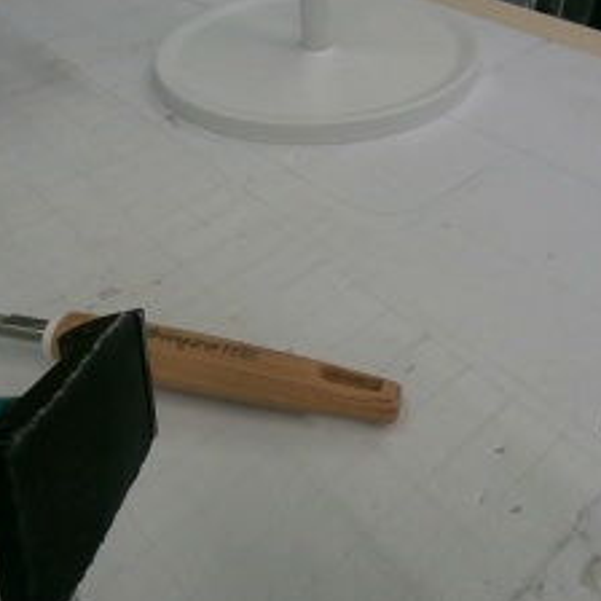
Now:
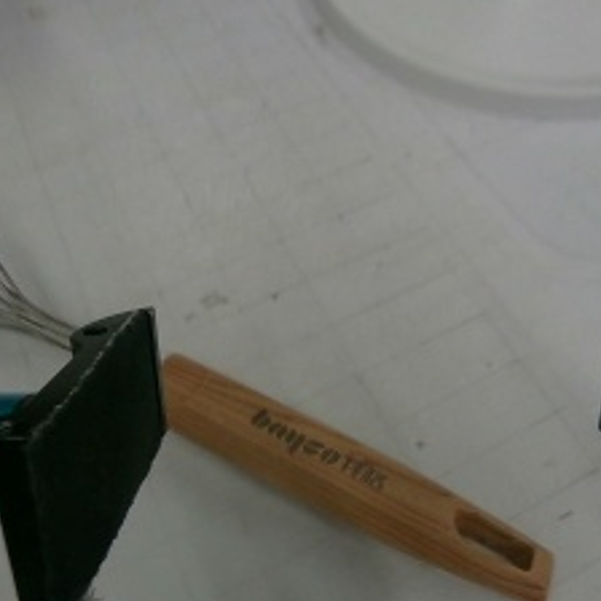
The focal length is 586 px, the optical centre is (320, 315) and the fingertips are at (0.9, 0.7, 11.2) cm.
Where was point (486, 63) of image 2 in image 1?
[298, 112]
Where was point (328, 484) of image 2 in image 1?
[213, 364]
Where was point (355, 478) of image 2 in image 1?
[234, 356]
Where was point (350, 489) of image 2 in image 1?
[230, 364]
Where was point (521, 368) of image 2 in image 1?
[359, 287]
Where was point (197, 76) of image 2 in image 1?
[76, 159]
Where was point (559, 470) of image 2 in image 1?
[399, 343]
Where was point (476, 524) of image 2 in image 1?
[335, 372]
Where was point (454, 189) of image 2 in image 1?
[289, 192]
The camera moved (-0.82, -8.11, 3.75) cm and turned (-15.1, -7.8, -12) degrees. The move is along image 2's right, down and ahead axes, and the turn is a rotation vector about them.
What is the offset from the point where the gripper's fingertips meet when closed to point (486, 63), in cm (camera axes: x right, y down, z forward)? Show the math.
In image 1: (298, 112)
Lens distortion: small
With the camera's turn undone = (298, 112) rotated by (15.1, 7.8, 12) degrees = (448, -77)
Disparity in y = -77 − 63 = -140 px
Pixels from centre = -77 − 315 = -392 px
Depth = (focal length × move down − pixels from centre × move ahead) / disparity = (586 × (-8.11) − (-392) × 3.75) / (-140) = (-4752.46 − (-1470)) / (-140) = -3282.46 / (-140) = 23.4 cm
Right of the camera ≈ 6.7 cm
Down from the camera ≈ -10.2 cm
Offset = (right, down, depth) − fingertips = (6.7, -10.2, 23.4) − (0.9, 0.7, 11.2) = (5.8, -10.9, 12.2) cm
Between the fingers? no
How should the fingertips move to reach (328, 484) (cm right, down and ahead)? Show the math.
In image 1: (213, 364)
Lens distortion: small
With the camera's turn undone = (213, 364) rotated by (15.1, 7.8, 12) degrees = (301, 194)
Disparity in y = 194 − 484 = -290 px
Pixels from centre = 194 − 315 = -121 px
Depth = (focal length × move down − pixels from centre × move ahead) / disparity = (586 × (-8.11) − (-121) × 3.75) / (-290) = (-4752.46 − (-453.75)) / (-290) = -4298.71 / (-290) = 14.8 cm
Right of the camera = (x − centre x) × depth / focal length = (328 − 320) × 14.8 / 586 = 0.2 cm
Down from the camera = (y − centre y) × depth / focal length = (484 − 315) × 14.8 / 586 = 4.3 cm
Offset = (right, down, depth) − fingertips = (0.2, 4.3, 14.8) − (0.9, 0.7, 11.2) = (-0.7, 3.6, 3.6) cm
Between the fingers? no
